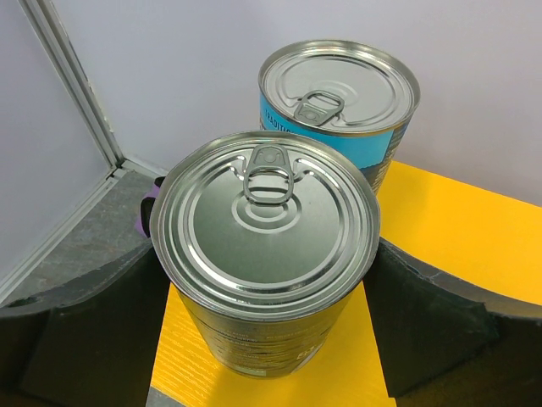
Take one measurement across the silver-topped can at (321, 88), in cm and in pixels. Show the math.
True size: about 8.5 cm
Opposite edges: (268, 58), (402, 134)
Size in pixels = sqrt((402 - 268)^2 + (134 - 58)^2) = 154 px
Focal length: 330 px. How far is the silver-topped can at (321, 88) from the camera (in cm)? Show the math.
Distance from the camera = focal length * true size / size in pixels = 330 * 8.5 / 154 = 18.2 cm
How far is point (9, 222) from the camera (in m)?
0.608
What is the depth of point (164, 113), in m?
0.593
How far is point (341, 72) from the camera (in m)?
0.186
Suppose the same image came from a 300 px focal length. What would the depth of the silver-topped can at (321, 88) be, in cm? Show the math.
Distance from the camera = focal length * true size / size in pixels = 300 * 8.5 / 154 = 16.6 cm
